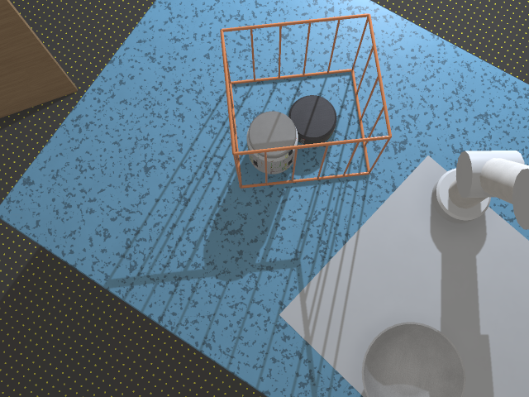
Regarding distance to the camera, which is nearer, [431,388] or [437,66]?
[431,388]

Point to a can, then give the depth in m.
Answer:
[313,119], 0.972 m

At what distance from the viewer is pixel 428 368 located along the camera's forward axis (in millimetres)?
898

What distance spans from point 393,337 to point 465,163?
30.0cm

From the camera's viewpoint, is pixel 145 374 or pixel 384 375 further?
pixel 145 374

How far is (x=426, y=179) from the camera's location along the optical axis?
979 mm

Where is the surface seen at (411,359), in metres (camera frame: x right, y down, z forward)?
(0.237, 0.260, 0.902)

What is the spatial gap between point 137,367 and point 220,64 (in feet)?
2.94

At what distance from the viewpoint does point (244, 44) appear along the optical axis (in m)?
1.05

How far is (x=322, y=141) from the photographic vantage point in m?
0.98

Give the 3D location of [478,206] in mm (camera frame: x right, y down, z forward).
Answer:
(358, 13, 931)

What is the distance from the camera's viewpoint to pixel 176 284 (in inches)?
37.01

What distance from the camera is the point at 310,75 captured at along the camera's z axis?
40.42 inches

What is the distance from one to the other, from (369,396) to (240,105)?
541mm

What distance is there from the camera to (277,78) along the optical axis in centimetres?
102.5

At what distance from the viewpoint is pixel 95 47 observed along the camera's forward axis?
5.759ft

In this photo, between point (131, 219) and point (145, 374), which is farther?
point (145, 374)

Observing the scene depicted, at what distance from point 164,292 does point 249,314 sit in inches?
5.83
